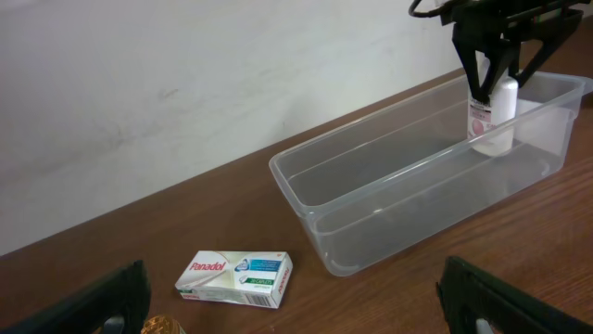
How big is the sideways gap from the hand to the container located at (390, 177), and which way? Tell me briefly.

Around 7.9 cm to the right.

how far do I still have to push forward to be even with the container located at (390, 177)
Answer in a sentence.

The container located at (390, 177) is 15.5 cm ahead.

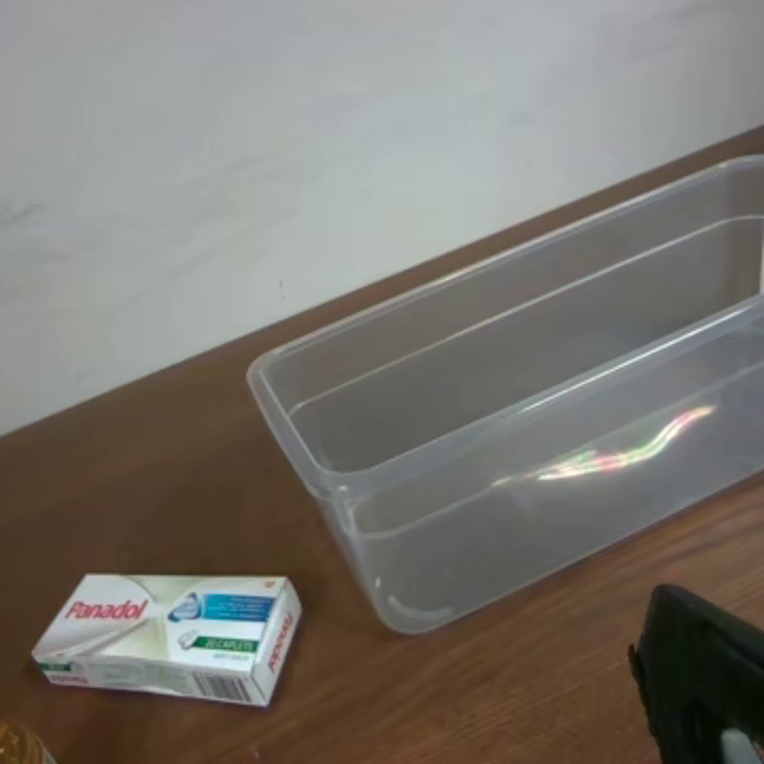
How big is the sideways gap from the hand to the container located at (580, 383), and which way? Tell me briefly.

Around 10.0 cm to the right.

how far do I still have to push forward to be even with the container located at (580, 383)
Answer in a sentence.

The container located at (580, 383) is 16.1 cm ahead.

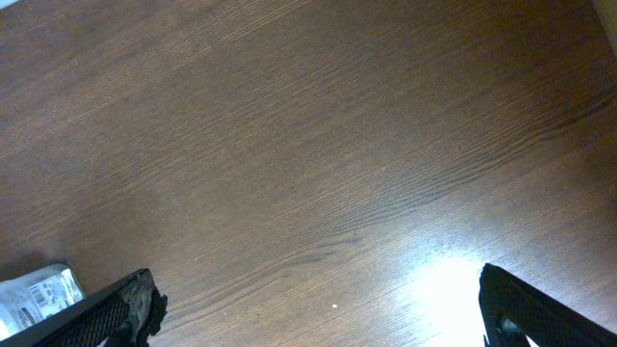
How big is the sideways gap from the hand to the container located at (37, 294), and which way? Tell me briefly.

Around 26.4 cm to the left.

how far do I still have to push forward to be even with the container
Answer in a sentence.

The container is 15.2 cm ahead.

